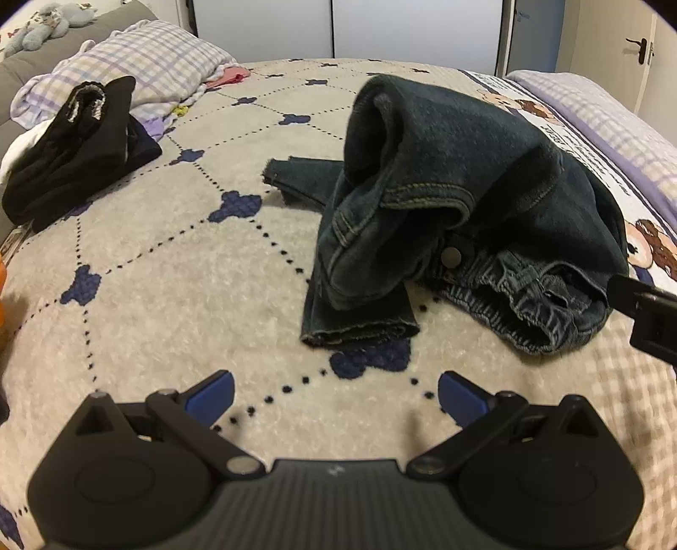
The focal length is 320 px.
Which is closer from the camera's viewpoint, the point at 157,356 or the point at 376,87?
the point at 376,87

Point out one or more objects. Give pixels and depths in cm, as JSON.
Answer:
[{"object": "plaid pillow", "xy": [148, 63], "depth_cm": 52.6}, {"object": "bed blanket", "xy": [148, 296], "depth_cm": 25.5}]

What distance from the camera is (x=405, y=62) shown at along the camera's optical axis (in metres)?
0.932

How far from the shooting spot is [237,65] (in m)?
0.837

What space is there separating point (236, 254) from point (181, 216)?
11.6cm

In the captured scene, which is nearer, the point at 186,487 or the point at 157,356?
the point at 186,487

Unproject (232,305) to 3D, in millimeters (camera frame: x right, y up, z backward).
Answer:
(-83, -5, -245)

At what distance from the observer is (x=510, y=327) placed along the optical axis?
0.218 meters

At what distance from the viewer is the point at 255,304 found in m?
0.244

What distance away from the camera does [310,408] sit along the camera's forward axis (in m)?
0.193

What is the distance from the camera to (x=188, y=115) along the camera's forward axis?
0.610 m

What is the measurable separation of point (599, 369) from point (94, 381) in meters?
0.426

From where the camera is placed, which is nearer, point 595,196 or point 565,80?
point 595,196

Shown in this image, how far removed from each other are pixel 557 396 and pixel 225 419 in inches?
9.39

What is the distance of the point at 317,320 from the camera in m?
0.212

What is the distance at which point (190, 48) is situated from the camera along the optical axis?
2.141 feet

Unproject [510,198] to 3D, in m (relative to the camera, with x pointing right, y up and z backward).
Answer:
(0.122, 0.070, -0.189)

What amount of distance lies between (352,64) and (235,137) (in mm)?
690
